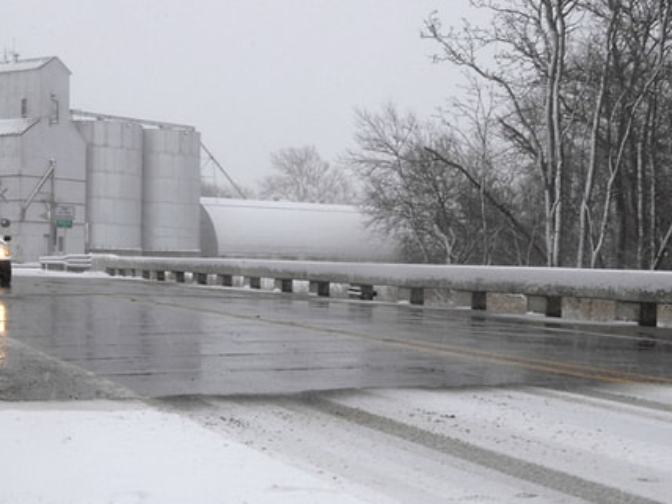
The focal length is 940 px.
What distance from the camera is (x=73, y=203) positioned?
64.9 meters

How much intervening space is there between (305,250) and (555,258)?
4454 centimetres

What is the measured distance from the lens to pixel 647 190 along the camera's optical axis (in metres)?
37.1

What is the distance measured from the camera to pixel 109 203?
67507 mm

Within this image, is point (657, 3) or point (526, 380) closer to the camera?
point (526, 380)

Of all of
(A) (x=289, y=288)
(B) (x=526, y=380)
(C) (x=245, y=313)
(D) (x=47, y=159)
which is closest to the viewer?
(B) (x=526, y=380)

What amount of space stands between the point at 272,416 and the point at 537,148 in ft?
90.7

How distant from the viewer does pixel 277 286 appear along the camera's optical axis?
38778mm

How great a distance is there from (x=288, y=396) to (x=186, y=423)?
136 cm

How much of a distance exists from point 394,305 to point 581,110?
15662mm

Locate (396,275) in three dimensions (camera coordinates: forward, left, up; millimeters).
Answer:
(22309, -1414, -555)

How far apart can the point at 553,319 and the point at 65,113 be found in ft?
181

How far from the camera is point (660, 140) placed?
3953cm

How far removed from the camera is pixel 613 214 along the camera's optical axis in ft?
131

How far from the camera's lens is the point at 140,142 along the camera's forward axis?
69624 millimetres

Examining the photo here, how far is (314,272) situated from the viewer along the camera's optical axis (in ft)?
82.7

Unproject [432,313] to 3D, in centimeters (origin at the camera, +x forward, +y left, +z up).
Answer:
(1879, -190, -121)

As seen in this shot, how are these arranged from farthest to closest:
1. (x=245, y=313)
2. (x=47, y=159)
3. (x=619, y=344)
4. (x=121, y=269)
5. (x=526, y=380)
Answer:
1. (x=47, y=159)
2. (x=121, y=269)
3. (x=245, y=313)
4. (x=619, y=344)
5. (x=526, y=380)

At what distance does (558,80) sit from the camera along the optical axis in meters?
29.9

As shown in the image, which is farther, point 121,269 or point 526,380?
point 121,269

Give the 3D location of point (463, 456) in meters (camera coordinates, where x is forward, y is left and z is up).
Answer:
(5.60, -0.75, -1.20)

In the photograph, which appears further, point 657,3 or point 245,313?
point 657,3

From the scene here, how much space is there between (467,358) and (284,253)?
62227 mm
